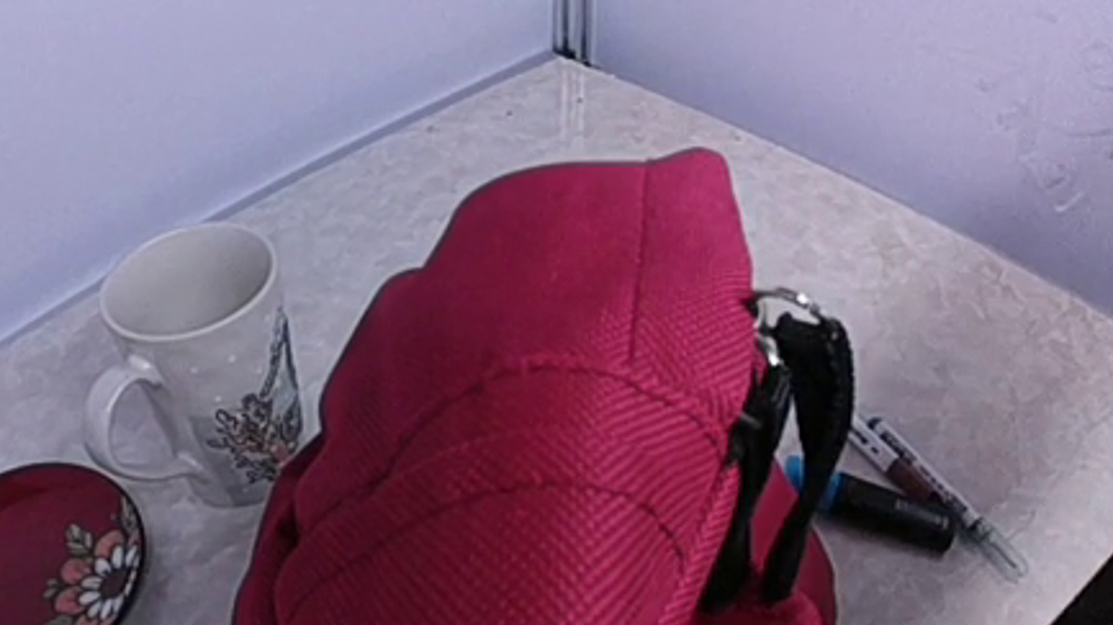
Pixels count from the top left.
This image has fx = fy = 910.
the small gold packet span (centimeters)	Small gold packet not visible
white flowered mug position in the image	(201, 358)
red flowered saucer position in the image	(21, 579)
